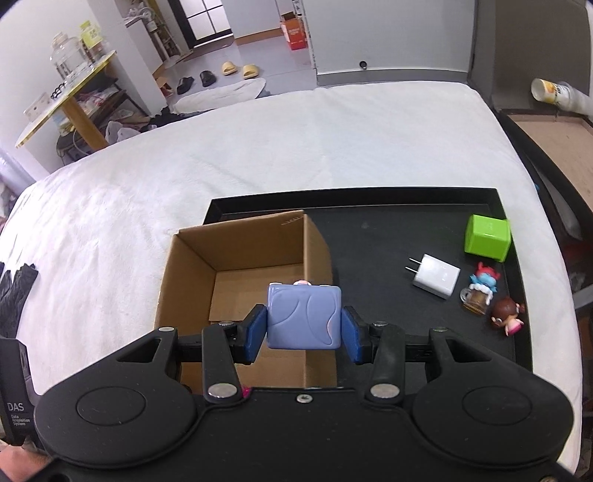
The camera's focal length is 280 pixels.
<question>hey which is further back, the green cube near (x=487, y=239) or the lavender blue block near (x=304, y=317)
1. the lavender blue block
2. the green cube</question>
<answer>2. the green cube</answer>
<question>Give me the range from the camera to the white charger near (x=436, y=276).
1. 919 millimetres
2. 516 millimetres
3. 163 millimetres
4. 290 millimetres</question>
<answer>4. 290 millimetres</answer>
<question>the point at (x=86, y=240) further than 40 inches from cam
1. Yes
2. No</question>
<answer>2. No</answer>
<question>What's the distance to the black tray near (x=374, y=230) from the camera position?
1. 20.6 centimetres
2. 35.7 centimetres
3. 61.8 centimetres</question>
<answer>2. 35.7 centimetres</answer>
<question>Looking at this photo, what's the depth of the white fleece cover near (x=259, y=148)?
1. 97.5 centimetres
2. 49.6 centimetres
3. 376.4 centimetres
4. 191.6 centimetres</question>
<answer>2. 49.6 centimetres</answer>
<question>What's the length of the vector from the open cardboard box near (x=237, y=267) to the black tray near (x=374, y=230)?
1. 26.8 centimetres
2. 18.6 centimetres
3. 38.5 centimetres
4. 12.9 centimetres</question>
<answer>2. 18.6 centimetres</answer>
